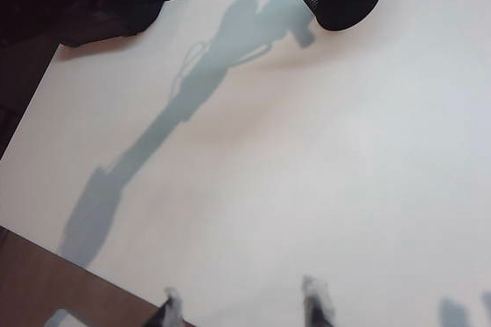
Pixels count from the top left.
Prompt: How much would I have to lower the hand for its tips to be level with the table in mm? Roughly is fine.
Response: about 240 millimeters

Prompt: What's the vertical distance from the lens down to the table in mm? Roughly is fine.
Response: about 320 millimeters

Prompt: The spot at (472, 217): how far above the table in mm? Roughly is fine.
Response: about 0 millimeters

